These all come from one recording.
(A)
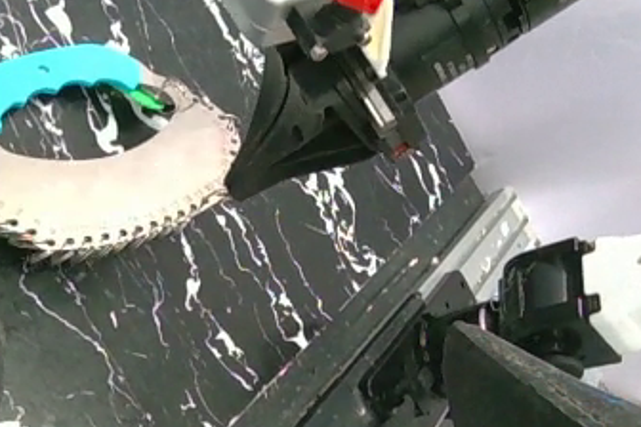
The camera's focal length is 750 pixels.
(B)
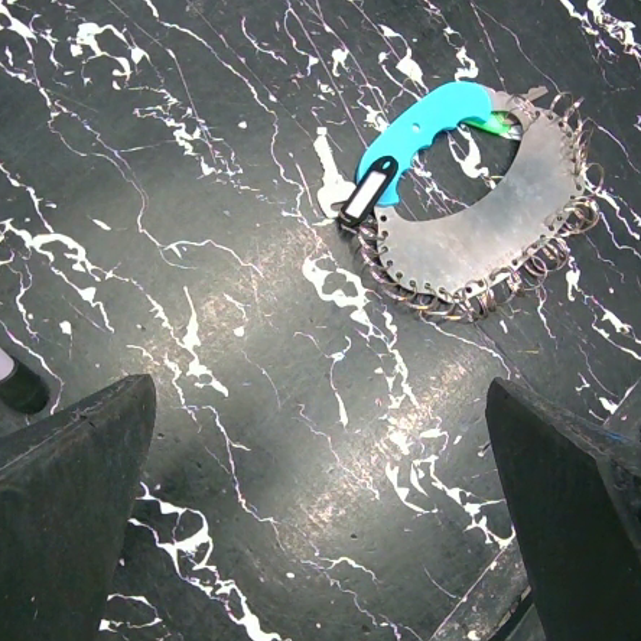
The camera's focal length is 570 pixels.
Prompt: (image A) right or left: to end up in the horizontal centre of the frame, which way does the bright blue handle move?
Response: right

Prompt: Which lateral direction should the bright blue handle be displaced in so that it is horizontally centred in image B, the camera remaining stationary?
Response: left

